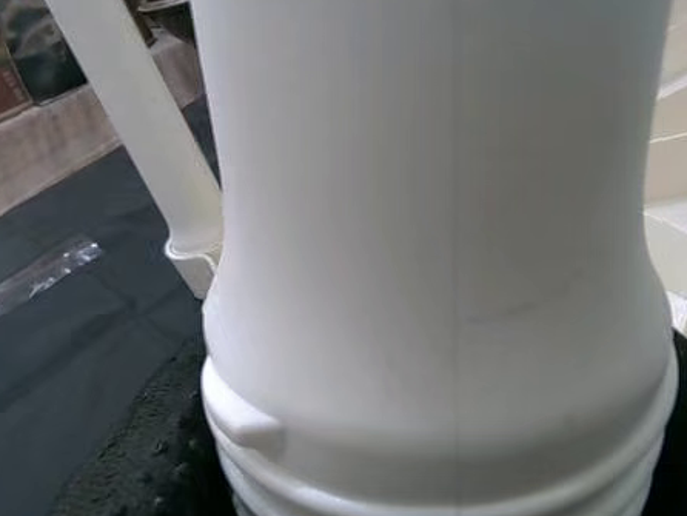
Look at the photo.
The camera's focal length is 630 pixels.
Tell which is farther away: the point at [221, 439] or the point at [686, 157].
the point at [686, 157]
Quick one: depth of the point at [2, 96], in inches? No need to be exact.
42 inches
Measure the straight-line distance from the point at [593, 103] to the point at [221, 439]. Give it in inches. No need to be exact.
2 inches
how far is the point at [2, 96] from the point at [627, 461] in real life
Give it in inches. No need to be exact.
48 inches
How far do you reckon the point at [686, 157] is from the point at [204, 448], in inches? No need to be exact.
12 inches
Distance of the point at [593, 103] from the lens, in inches? No need to be exact.
2 inches
